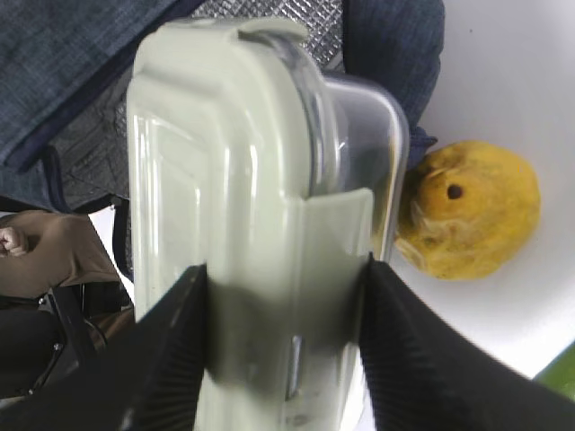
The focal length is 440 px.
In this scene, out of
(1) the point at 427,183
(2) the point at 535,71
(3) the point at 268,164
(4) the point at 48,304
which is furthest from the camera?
(4) the point at 48,304

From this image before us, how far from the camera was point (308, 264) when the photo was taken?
3.65 inches

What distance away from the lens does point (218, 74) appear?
9.9 cm

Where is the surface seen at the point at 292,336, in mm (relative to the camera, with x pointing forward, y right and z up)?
(97, 1, -30)

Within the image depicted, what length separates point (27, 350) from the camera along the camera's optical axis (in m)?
0.526

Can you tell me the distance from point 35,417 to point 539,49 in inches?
11.18

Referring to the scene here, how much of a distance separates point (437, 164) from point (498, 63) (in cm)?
10.8

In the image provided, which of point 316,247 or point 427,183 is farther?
point 427,183

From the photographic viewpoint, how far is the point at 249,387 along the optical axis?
0.343ft

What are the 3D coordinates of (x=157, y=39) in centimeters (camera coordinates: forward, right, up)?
(12.3, -3.7, 4.4)

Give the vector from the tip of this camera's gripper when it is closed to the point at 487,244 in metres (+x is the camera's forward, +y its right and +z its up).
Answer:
(0.088, 0.095, 0.004)

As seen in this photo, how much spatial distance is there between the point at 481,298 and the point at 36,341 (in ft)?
1.687

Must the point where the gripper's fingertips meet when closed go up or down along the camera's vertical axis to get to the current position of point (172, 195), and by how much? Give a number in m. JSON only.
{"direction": "up", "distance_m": 0.026}

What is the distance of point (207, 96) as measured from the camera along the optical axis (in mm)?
100

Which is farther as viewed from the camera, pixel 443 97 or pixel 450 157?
pixel 443 97

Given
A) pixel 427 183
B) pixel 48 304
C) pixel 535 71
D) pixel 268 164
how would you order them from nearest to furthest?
pixel 268 164
pixel 427 183
pixel 535 71
pixel 48 304

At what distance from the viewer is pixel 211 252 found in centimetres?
10.3

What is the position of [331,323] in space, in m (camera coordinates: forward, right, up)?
(0.101, 0.010, -0.029)

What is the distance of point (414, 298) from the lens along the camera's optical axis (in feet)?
0.313

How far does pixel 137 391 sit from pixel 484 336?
23.2 cm

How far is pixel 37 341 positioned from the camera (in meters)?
0.536

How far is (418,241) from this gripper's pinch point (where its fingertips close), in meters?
0.105

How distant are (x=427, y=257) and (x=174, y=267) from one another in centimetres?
12.5

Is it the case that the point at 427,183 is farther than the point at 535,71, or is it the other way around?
the point at 535,71

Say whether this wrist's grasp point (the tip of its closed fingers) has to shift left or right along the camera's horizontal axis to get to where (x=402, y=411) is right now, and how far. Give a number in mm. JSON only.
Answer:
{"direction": "right", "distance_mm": 22}

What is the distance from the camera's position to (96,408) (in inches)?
2.36

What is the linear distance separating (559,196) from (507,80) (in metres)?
0.074
